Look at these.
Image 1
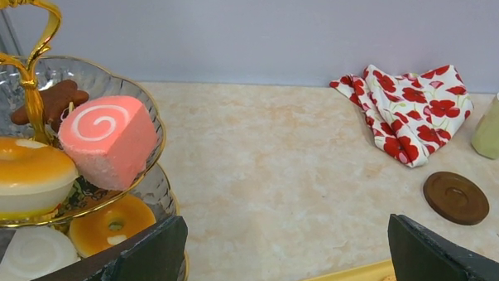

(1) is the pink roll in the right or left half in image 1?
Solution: left
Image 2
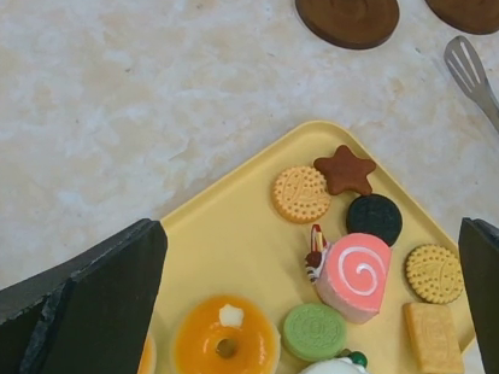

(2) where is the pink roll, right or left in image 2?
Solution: right
